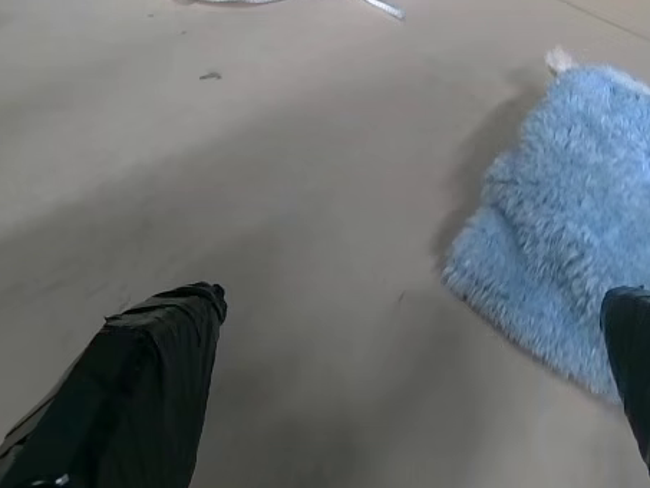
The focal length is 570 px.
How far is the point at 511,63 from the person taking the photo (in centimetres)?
24.6

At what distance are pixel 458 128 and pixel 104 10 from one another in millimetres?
151

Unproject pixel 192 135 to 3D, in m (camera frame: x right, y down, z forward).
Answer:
(-0.043, -0.035, 0.187)

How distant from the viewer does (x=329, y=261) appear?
15.7cm

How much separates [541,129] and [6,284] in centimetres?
16.0

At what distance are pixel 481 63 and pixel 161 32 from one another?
13.3 centimetres

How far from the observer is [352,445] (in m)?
0.12

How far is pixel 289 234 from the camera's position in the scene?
162mm

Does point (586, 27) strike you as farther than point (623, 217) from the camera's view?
Yes

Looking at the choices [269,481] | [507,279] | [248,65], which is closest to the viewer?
[269,481]

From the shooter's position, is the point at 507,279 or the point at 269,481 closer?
the point at 269,481

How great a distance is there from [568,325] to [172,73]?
6.29 inches

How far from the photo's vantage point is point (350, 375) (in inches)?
5.23

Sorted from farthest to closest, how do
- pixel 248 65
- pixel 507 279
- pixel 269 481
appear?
pixel 248 65 → pixel 507 279 → pixel 269 481

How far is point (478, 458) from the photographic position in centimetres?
12.3

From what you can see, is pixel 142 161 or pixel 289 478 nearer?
pixel 289 478

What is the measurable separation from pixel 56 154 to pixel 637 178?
17.7 cm

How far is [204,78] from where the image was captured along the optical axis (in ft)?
0.69

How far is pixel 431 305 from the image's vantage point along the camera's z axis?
0.15m

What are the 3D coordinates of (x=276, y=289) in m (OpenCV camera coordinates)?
(-0.012, 0.012, 0.148)

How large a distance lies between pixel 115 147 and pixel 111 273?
5.1 centimetres

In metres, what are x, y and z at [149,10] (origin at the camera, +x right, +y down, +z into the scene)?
(-0.073, -0.097, 0.241)

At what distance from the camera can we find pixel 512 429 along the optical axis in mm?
129
